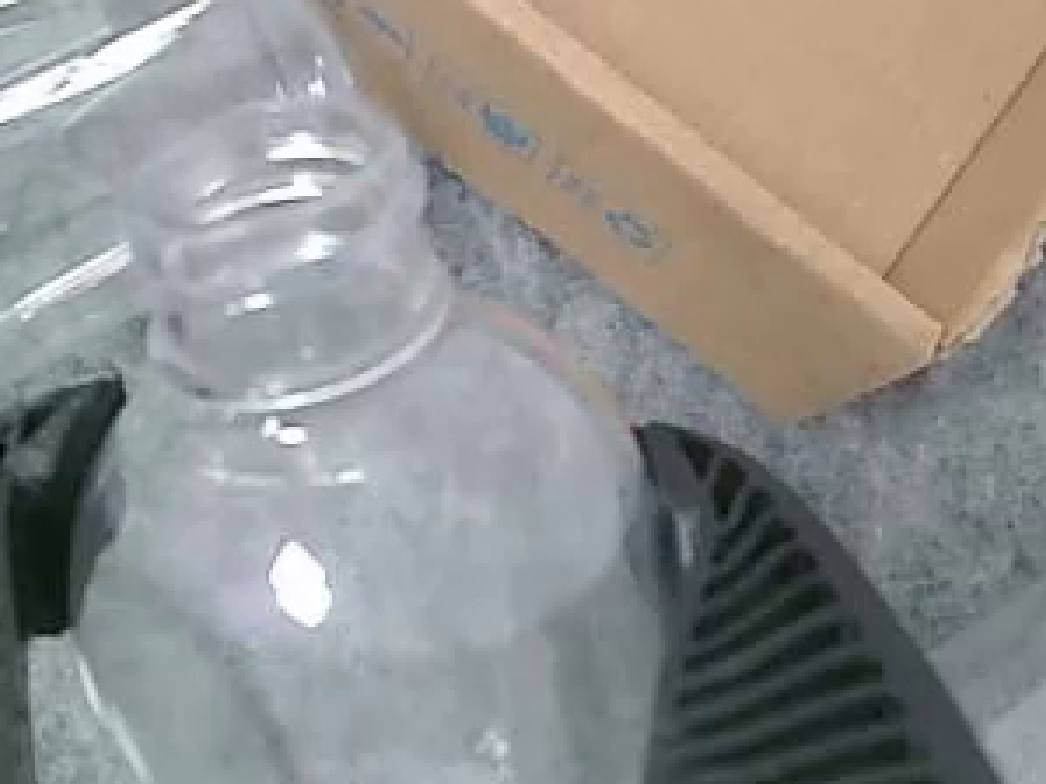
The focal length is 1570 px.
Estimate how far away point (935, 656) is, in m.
0.230
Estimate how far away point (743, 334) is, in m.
0.224
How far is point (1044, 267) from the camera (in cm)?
25.8
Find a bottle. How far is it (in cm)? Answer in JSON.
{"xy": [257, 666], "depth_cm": 12.0}
